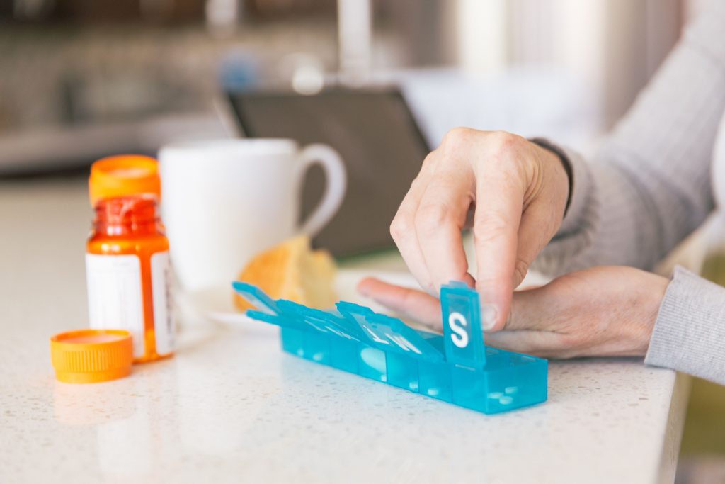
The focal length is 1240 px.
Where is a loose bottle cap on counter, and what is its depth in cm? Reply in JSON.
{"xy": [91, 356], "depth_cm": 58.2}
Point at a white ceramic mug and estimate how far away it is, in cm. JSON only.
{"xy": [238, 203], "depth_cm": 77.0}
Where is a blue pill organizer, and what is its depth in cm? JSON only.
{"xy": [409, 349], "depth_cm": 53.7}
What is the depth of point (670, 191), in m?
0.85
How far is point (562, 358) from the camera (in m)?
0.59
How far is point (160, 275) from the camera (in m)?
0.61
